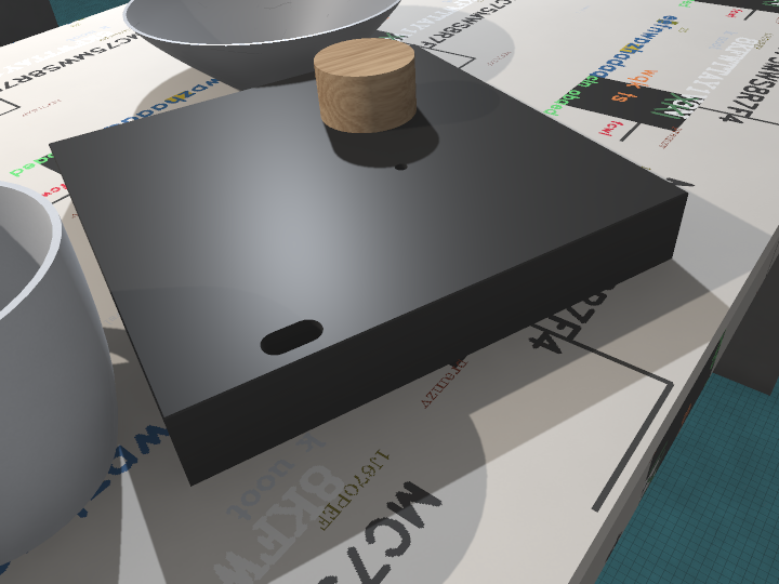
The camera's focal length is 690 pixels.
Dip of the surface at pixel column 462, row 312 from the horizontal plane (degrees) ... 90
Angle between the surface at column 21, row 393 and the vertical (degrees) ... 1
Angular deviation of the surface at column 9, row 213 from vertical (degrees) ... 0
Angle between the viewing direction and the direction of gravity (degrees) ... 50
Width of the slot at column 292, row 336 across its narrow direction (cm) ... 1
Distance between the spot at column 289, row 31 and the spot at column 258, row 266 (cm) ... 30
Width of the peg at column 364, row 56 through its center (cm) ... 4
